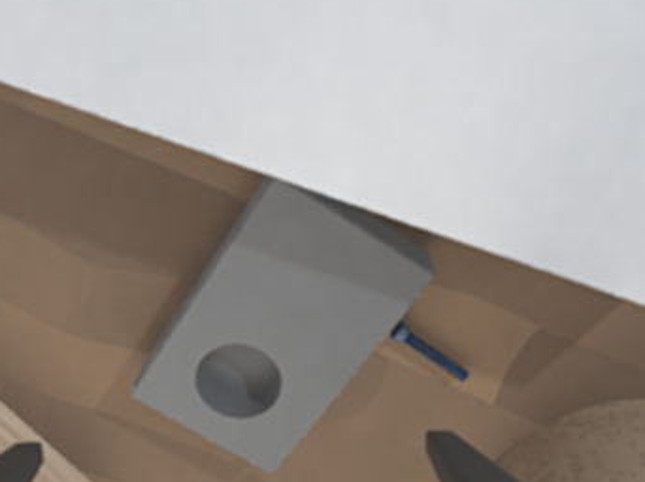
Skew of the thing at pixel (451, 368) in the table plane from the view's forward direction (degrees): 52
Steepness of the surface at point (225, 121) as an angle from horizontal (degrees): 0
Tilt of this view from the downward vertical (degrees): 21
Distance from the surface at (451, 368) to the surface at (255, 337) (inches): 2
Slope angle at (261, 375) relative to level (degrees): 0
